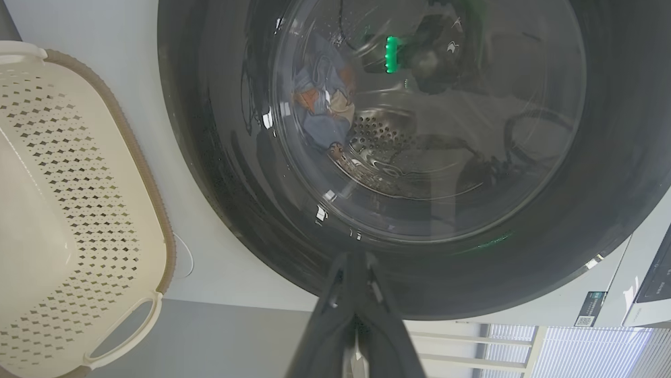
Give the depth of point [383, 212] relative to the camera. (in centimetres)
37 centimetres
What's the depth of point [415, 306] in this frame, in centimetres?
37 centimetres
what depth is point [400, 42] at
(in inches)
12 inches
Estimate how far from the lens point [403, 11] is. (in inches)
11 inches
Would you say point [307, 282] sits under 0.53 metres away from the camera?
Yes
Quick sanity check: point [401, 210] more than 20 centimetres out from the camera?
Yes
